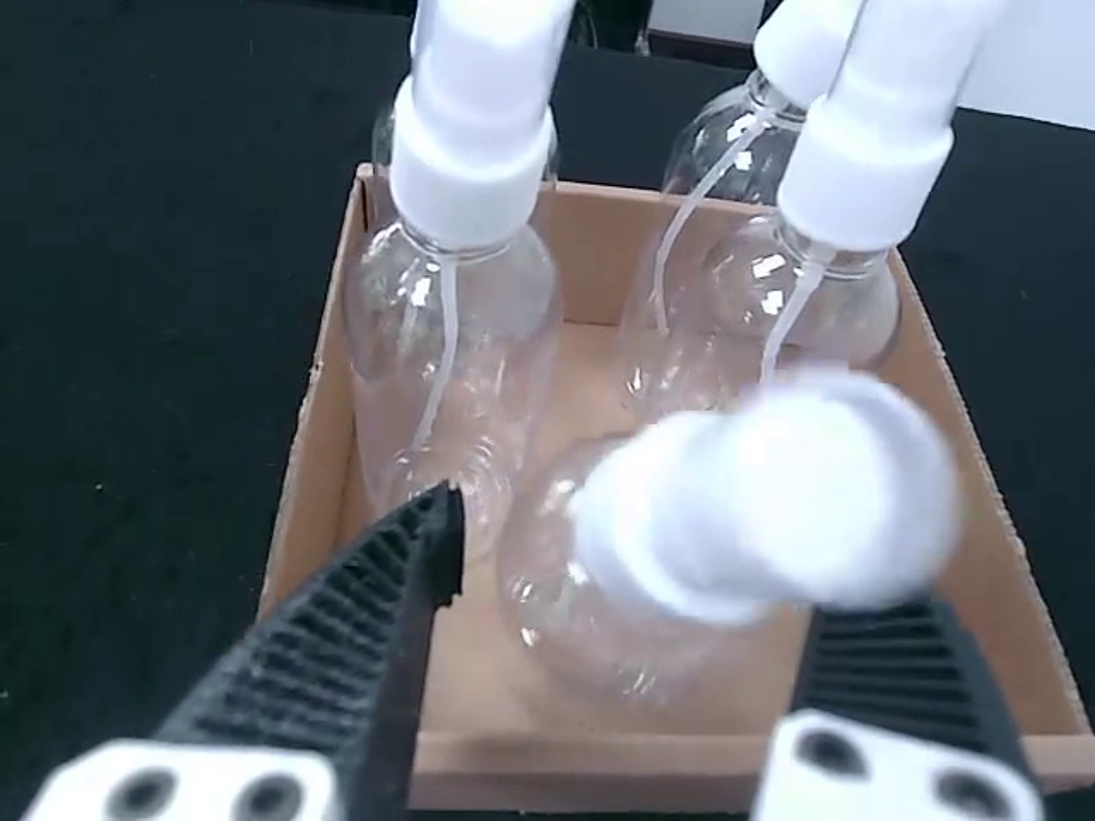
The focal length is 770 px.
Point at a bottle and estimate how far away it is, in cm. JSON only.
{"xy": [450, 298], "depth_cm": 13.2}
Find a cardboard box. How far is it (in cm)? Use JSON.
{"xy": [507, 743], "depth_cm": 13.8}
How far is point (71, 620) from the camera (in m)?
0.188
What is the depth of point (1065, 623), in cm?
21.3
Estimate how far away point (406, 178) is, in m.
0.113
